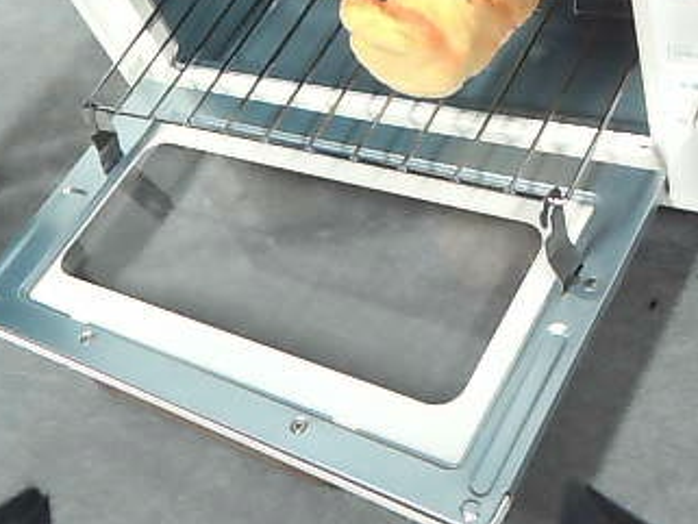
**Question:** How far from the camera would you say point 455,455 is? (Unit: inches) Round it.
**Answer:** 14 in

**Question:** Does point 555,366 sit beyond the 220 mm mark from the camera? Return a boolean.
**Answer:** True

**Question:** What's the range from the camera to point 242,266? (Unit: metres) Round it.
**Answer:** 0.49 m

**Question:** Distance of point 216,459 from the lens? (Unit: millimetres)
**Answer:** 425 mm

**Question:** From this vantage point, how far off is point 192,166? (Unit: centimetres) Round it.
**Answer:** 55 cm

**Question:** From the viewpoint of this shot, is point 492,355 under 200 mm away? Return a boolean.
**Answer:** False

